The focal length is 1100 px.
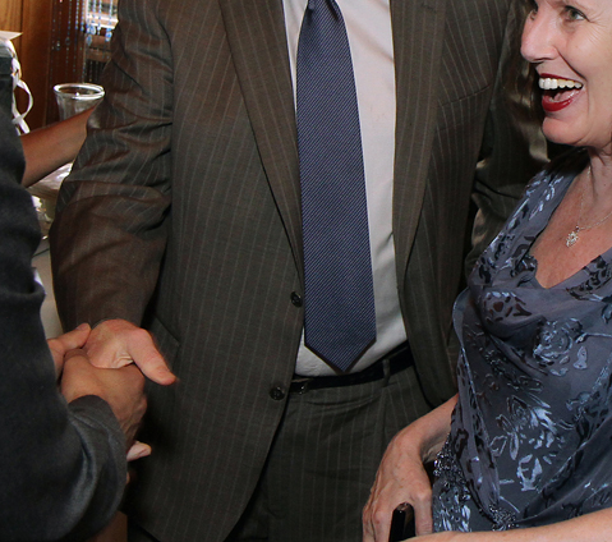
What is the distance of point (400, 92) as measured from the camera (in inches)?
74.4

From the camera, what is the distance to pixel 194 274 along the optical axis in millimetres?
1847

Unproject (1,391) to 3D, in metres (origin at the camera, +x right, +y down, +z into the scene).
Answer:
(-0.26, 0.10, 0.95)

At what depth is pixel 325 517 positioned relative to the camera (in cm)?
195

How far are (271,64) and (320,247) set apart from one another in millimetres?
320

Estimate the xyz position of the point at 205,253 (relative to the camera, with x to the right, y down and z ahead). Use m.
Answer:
(-0.17, -0.03, 1.83)

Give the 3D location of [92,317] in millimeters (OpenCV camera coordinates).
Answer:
(-331, 72, 1696)

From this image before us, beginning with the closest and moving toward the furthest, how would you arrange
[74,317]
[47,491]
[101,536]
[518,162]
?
[47,491]
[74,317]
[518,162]
[101,536]

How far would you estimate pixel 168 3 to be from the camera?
6.14 ft

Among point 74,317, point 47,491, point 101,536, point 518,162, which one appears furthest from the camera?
point 101,536

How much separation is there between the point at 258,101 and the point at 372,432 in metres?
0.61

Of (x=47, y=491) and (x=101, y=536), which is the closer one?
(x=47, y=491)

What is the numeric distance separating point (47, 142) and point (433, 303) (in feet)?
3.37

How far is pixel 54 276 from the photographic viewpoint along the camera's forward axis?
1.81 metres

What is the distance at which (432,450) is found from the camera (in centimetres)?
177

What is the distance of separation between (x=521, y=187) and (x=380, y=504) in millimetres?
743

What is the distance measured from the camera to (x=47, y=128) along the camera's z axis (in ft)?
8.38

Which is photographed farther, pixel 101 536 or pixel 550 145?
pixel 101 536

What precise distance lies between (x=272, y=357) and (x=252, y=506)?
29 centimetres

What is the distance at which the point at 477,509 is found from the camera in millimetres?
1588

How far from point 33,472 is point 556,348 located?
745 millimetres

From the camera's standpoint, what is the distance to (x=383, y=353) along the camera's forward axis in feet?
6.36

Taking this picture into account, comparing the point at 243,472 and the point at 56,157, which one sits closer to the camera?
the point at 243,472
